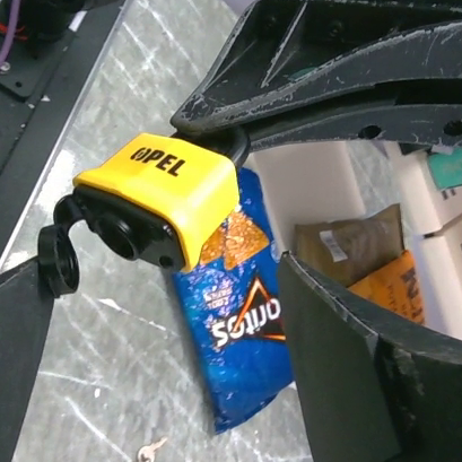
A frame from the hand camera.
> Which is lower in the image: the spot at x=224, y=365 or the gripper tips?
In the image, the spot at x=224, y=365 appears lower than the gripper tips.
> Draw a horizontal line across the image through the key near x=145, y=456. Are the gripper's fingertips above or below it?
In the image, the gripper's fingertips are above the key near x=145, y=456.
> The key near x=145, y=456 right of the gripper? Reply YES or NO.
NO.
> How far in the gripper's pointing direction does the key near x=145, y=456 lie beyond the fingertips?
The key near x=145, y=456: 0.5 inches.
